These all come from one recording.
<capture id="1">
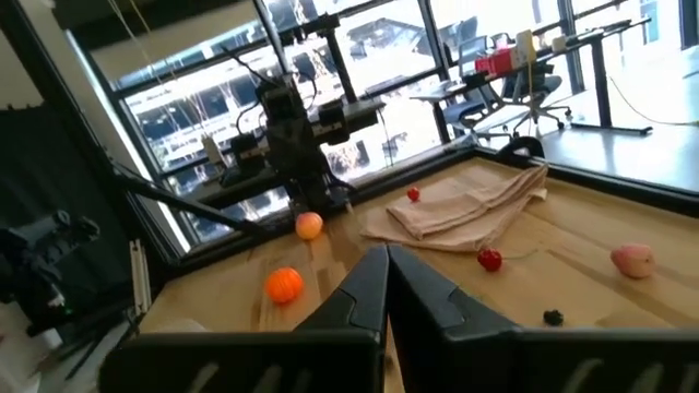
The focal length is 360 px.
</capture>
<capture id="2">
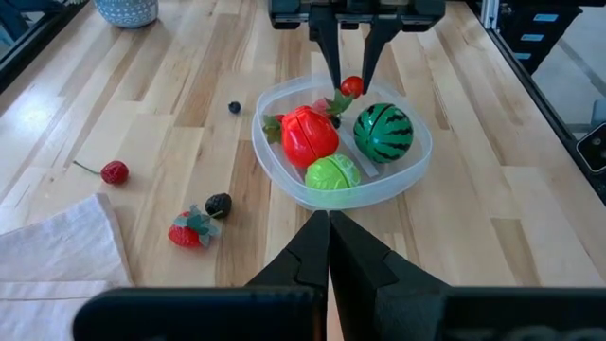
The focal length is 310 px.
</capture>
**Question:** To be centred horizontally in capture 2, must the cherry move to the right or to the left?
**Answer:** Right

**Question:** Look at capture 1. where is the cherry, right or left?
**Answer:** Right

